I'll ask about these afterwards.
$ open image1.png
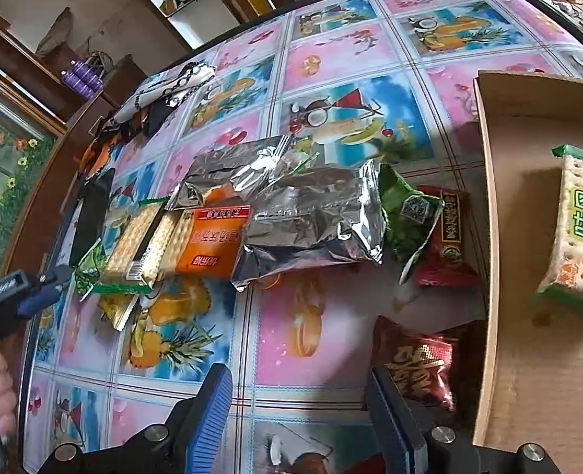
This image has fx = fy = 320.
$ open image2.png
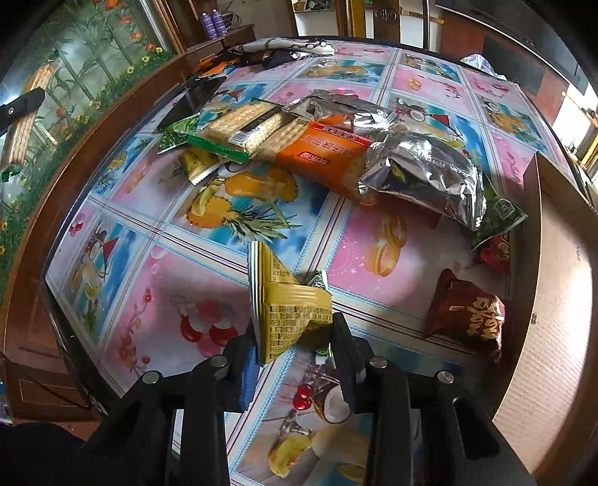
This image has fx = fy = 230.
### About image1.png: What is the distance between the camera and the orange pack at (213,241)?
Approximately 22.9 centimeters.

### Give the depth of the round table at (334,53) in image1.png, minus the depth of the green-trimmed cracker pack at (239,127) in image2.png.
16.7 centimeters.

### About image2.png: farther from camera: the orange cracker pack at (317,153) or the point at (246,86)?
The point at (246,86).

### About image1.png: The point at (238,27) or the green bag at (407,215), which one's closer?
The green bag at (407,215).

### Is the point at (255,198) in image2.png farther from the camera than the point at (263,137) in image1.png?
No.

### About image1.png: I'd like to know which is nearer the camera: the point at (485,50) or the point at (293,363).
The point at (293,363).

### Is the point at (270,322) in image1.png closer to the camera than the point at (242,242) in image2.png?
No.

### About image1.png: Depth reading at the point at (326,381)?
Approximately 16.5 centimeters.

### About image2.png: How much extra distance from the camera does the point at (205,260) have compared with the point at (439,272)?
Approximately 3.2 centimeters.

